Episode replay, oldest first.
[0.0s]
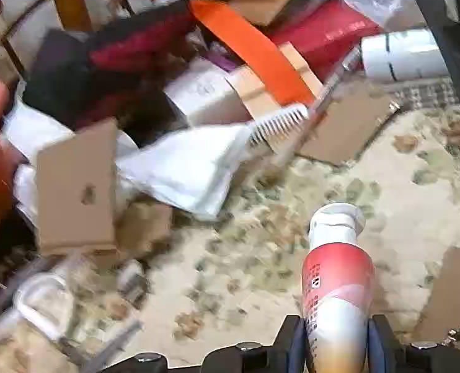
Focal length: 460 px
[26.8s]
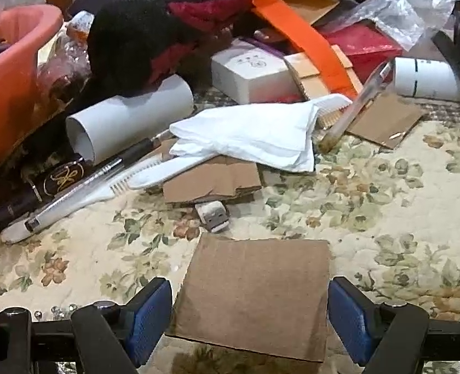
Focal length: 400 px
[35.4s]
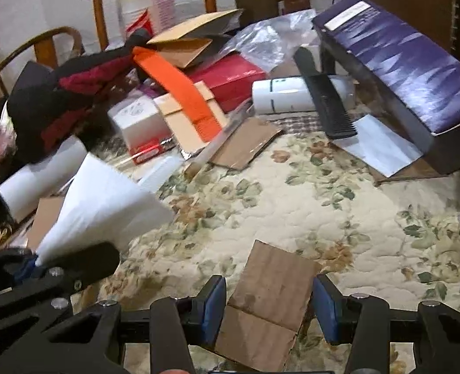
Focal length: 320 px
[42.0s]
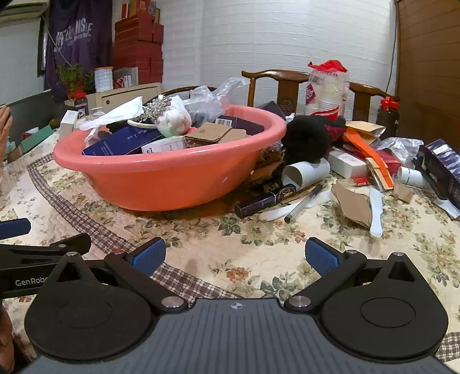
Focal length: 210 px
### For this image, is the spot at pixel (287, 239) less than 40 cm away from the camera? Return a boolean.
True

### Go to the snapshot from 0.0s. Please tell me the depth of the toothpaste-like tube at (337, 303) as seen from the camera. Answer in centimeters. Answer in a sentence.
The distance from the camera to the toothpaste-like tube at (337, 303) comes out to 13.4 cm.

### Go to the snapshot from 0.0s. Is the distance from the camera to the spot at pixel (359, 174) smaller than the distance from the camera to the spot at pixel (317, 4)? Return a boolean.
True

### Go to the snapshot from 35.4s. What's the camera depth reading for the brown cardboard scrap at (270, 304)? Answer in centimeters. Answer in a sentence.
Seen from the camera, the brown cardboard scrap at (270, 304) lies at a depth of 13.4 cm.

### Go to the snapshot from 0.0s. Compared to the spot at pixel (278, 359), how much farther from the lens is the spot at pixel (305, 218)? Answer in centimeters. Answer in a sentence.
The additional distance from the camera to the spot at pixel (305, 218), beyond the spot at pixel (278, 359), is 14.8 cm.

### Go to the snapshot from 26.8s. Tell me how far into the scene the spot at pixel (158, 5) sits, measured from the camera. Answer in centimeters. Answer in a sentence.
The depth of the spot at pixel (158, 5) is 29.9 cm.

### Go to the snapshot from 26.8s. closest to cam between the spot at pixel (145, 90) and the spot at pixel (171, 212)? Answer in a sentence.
Between the spot at pixel (171, 212) and the spot at pixel (145, 90), the nearer to the camera turns out to be the spot at pixel (171, 212).

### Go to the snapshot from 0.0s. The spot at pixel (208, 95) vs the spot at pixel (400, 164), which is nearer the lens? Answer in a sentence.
Of the spot at pixel (208, 95) and the spot at pixel (400, 164), nearest the camera position is the spot at pixel (400, 164).

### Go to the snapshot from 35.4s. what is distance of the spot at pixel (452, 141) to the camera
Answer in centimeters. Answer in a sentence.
Relative to the camera, the spot at pixel (452, 141) sits at a depth of 17.3 cm.

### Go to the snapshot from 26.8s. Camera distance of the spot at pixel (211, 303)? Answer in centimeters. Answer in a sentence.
In camera coordinates, the spot at pixel (211, 303) has a depth of 14.3 cm.

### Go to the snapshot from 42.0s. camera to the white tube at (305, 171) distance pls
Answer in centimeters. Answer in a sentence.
Along the camera's viewing axis, the white tube at (305, 171) is 30.3 cm out.

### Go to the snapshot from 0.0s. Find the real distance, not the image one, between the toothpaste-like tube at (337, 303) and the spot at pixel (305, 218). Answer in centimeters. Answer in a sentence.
The 3D distance between the toothpaste-like tube at (337, 303) and the spot at pixel (305, 218) comes to 11.6 cm.

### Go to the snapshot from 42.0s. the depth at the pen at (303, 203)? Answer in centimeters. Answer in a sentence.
Along the camera's viewing axis, the pen at (303, 203) is 28.6 cm out.

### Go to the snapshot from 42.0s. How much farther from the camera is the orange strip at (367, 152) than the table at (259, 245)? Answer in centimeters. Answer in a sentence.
Taking the table at (259, 245) as the reference, the orange strip at (367, 152) is farther away by 13.9 cm.

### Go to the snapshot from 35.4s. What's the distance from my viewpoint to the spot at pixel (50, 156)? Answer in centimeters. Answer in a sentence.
The image puts the spot at pixel (50, 156) at a depth of 28.4 cm.

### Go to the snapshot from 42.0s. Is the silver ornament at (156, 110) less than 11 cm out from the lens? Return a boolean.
False

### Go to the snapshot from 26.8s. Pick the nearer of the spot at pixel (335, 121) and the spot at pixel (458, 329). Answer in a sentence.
Between the spot at pixel (335, 121) and the spot at pixel (458, 329), the one closer to the camera is the spot at pixel (458, 329).

